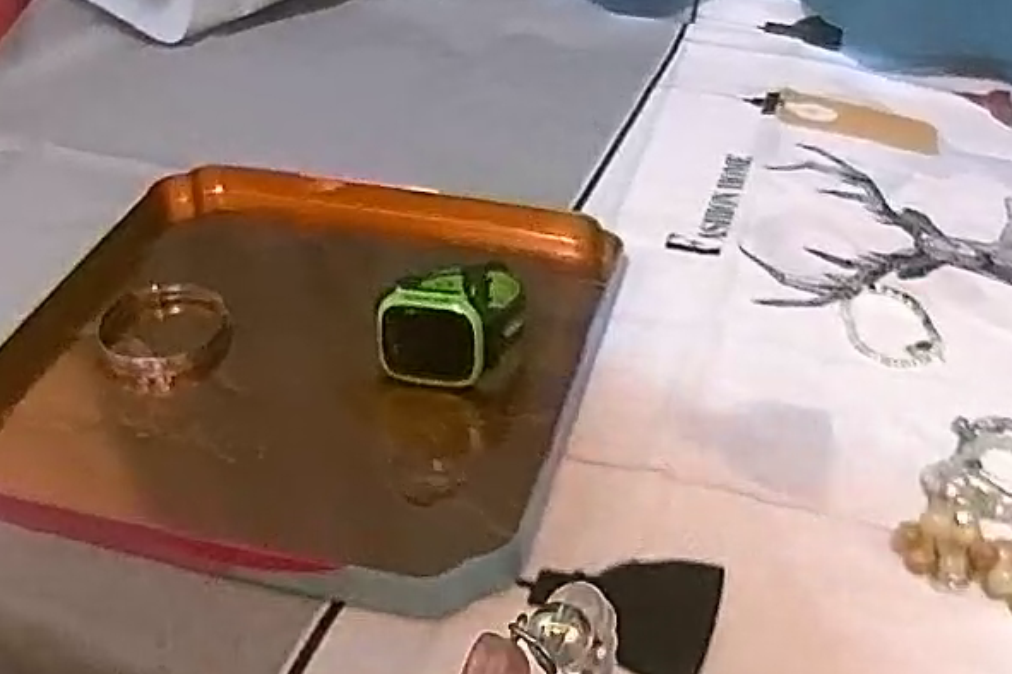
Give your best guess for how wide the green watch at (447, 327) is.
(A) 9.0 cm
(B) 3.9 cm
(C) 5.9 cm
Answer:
C
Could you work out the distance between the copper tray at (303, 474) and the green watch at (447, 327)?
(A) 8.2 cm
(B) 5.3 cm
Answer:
A
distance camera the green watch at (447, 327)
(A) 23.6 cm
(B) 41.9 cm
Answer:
B
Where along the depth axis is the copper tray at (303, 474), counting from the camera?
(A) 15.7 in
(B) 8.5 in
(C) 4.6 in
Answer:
A
